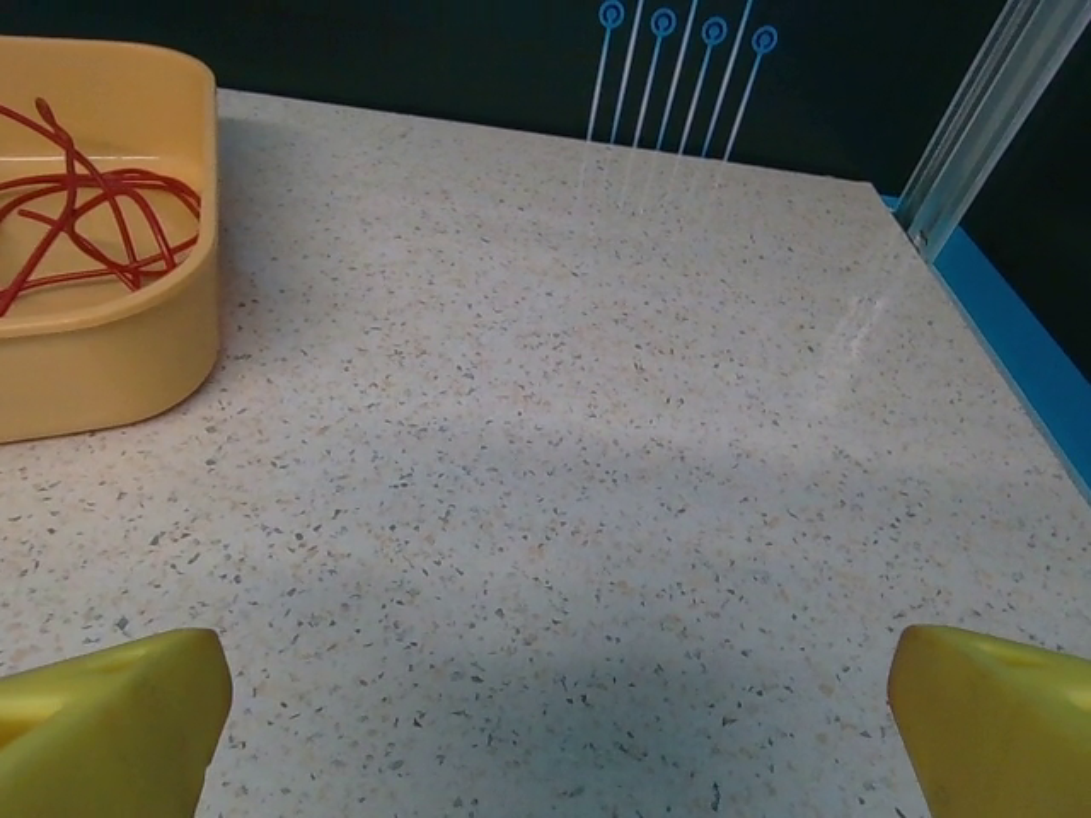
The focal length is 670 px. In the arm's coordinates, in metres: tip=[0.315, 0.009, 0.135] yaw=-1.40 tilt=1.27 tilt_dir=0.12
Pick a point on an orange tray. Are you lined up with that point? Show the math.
Orange tray: pixel (154, 339)
Going straight down, the gripper lands: below the image
Offset right in the image ≈ -0.131 m
Offset up in the image ≈ 0.144 m
Image right, in the arm's axes = (cos(yaw), sin(yaw)) = (cos(-1.40), sin(-1.40)) = (0.170, -0.985)
Image up, in the arm's axes = (-sin(yaw), cos(yaw)) = (0.985, 0.170)
Move = offset right × image right + offset up × image up = -0.131 × (0.170, -0.985) + 0.144 × (0.985, 0.170) = (0.120, 0.154) m
New position = tip + move = (0.315, 0.009) + (0.120, 0.154) = (0.435, 0.163) m
Length of the move = √(0.120² + 0.154²) = 0.195 m
Lined up (within 0.02 m)? 0.195 ≥ 0.02, so no
